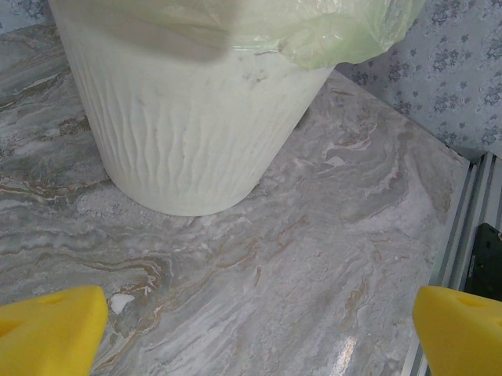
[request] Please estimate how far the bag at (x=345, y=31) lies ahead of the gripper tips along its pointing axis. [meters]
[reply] 0.118 m
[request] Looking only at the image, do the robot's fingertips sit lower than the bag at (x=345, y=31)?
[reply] yes
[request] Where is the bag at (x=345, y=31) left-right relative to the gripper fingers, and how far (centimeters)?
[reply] right: 4.6 cm
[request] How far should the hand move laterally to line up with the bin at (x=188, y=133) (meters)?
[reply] left: 0.054 m
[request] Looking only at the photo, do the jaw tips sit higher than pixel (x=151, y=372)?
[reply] yes
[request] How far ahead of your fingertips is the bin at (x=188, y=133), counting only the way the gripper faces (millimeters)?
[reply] 161 mm
